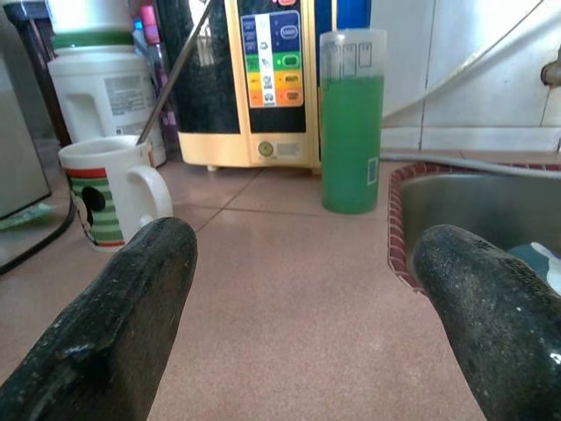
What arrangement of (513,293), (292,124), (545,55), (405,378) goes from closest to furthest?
(513,293) → (405,378) → (292,124) → (545,55)

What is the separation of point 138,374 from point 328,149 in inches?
11.99

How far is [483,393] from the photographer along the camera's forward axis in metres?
0.072

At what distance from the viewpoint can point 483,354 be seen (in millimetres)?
72

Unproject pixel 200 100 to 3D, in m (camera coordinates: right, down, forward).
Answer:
(-0.105, -0.139, 0.449)

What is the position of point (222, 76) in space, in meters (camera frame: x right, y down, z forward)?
(-0.073, -0.160, 0.424)

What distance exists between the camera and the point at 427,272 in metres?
0.095

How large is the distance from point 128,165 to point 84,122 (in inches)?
9.94

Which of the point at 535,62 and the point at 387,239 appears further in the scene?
the point at 535,62

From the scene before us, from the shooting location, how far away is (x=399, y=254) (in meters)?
0.293

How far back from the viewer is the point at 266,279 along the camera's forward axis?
0.893 feet

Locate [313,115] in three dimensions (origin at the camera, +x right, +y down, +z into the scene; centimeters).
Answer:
(3.6, -10.9, 41.1)

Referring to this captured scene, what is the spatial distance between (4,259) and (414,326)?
1.178 ft

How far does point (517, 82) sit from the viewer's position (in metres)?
0.498

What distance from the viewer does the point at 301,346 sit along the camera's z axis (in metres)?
0.208

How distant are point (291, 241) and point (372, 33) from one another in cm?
19.7

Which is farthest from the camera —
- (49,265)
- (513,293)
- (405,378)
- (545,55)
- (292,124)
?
(545,55)

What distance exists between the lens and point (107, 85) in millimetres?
466

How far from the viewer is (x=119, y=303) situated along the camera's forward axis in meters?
0.063

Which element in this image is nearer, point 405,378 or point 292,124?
point 405,378

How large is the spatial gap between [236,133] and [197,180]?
92 mm

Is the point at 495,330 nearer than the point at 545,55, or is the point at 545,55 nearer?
the point at 495,330

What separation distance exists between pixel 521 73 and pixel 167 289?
58.6 cm
